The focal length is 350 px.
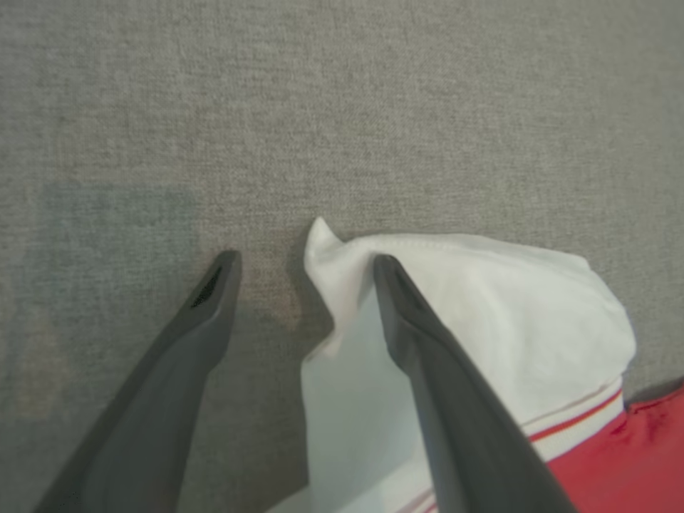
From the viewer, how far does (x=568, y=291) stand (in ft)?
0.446

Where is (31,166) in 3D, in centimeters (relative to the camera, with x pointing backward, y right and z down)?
(-7.6, -7.8, -2.3)

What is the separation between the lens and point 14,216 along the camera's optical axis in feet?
0.243

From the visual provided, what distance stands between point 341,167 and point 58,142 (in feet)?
0.262

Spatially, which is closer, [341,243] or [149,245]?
[149,245]

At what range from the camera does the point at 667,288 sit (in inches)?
7.55

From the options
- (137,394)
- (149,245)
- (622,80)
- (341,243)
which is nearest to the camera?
(137,394)

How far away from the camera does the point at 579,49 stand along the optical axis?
169 mm

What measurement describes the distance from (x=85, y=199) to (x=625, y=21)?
26.6 centimetres

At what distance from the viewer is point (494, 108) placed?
142 mm

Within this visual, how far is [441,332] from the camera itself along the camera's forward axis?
0.081m

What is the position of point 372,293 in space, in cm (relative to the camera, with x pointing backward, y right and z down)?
(-11.1, 0.9, 1.2)

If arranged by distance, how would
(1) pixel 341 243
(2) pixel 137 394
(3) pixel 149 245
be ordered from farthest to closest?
(1) pixel 341 243 > (3) pixel 149 245 > (2) pixel 137 394

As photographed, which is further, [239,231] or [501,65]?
[501,65]

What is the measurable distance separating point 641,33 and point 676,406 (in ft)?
0.631

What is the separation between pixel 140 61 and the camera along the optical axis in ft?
0.285

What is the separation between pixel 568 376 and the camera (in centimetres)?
13.9

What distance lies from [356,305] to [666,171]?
194 mm

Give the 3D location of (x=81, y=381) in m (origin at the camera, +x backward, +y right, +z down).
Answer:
(-0.081, -0.067, 0.033)

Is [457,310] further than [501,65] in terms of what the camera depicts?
No

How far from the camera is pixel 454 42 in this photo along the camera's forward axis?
135mm

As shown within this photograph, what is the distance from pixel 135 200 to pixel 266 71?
55mm

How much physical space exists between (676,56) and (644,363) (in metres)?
0.177
